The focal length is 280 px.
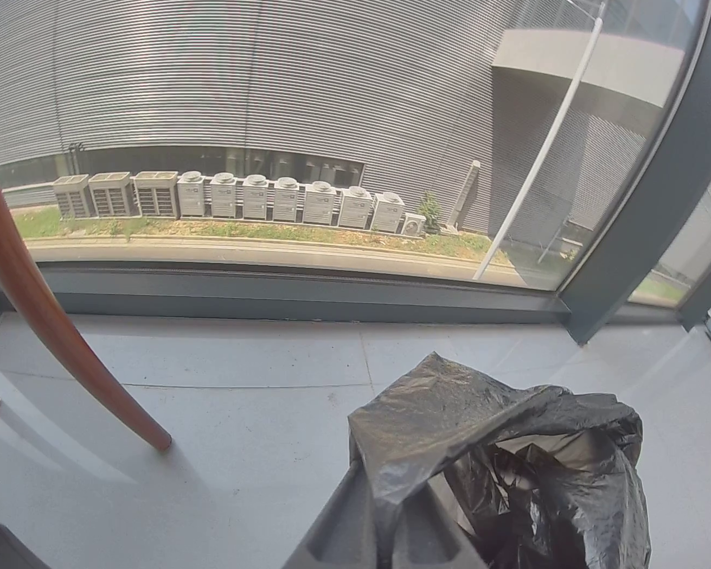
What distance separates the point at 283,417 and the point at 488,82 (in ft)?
2.22

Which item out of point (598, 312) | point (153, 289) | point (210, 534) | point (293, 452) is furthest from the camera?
point (598, 312)

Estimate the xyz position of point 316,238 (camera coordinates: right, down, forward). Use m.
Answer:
(-0.083, -0.099, 0.601)

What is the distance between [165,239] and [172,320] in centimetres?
18.5

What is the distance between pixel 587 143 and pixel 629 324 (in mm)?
832

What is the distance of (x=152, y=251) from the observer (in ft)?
1.65

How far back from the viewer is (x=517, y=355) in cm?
56.5

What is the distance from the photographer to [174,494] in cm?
25.2

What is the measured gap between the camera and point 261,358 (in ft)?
1.43

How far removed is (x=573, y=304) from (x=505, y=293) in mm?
251

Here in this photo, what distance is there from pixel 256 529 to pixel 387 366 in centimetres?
32.0

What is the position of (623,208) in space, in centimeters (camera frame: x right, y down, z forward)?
(69.5, -21.8, 54.0)

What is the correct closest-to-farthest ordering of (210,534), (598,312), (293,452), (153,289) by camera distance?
(210,534), (293,452), (153,289), (598,312)

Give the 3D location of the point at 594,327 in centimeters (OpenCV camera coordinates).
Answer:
(66.2, 10.8, 61.8)

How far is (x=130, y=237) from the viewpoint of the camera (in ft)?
1.63

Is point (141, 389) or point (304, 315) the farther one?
point (304, 315)

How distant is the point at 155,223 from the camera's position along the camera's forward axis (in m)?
0.51

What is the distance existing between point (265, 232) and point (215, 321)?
0.21 meters

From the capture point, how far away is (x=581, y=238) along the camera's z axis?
0.67m

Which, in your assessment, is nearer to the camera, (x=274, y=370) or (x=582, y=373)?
(x=274, y=370)

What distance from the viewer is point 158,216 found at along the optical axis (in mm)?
508

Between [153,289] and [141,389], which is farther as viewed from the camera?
[153,289]

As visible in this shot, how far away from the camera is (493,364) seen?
531mm
